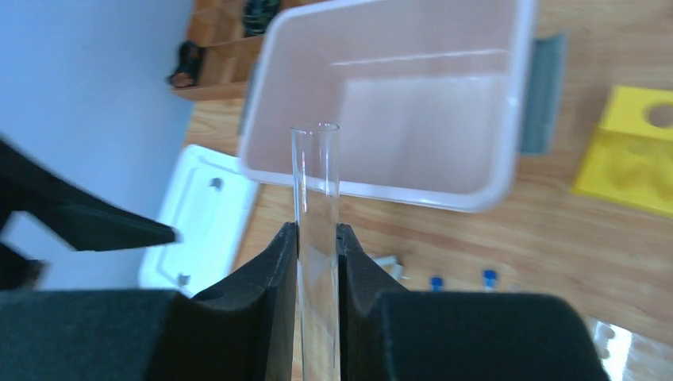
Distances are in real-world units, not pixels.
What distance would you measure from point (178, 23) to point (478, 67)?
0.60 m

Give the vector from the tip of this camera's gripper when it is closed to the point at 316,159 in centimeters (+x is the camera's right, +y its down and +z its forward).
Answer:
(0.0, -3.0, -2.3)

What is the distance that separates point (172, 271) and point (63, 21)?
0.45 meters

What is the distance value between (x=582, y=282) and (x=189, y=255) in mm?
584

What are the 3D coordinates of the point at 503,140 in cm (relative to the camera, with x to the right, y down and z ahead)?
(13.0, -3.7, 26.0)

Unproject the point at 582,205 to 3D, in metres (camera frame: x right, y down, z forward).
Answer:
(0.255, 0.017, 0.347)

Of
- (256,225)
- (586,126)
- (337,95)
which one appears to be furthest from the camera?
(256,225)

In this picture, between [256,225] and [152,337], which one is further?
[256,225]

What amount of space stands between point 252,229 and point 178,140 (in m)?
0.32

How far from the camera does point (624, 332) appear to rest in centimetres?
31.0

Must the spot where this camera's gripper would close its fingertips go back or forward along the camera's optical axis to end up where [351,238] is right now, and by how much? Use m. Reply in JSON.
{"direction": "back", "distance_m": 0.025}

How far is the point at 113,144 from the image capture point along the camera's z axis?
63.6 cm

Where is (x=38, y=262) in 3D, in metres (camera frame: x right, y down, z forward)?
(-0.200, 0.050, 0.229)

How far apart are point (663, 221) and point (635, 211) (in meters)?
0.02

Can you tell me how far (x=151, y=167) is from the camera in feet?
2.31

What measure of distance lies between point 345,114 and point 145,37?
442 mm

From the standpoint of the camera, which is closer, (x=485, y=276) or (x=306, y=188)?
(x=306, y=188)

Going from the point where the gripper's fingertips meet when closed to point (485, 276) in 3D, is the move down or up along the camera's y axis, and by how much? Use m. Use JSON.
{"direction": "down", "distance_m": 0.077}

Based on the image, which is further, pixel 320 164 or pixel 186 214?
pixel 186 214

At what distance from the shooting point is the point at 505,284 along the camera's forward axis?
36.6 cm

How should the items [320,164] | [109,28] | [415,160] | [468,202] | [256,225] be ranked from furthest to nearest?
[109,28] → [256,225] → [415,160] → [468,202] → [320,164]

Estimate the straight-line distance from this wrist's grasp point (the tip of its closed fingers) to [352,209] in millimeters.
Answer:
331

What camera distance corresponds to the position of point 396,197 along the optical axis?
294 mm

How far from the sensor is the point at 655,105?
10.36 inches

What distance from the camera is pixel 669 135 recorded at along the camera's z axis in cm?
25.3

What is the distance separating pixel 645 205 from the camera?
310 mm

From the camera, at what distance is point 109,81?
61.1 centimetres
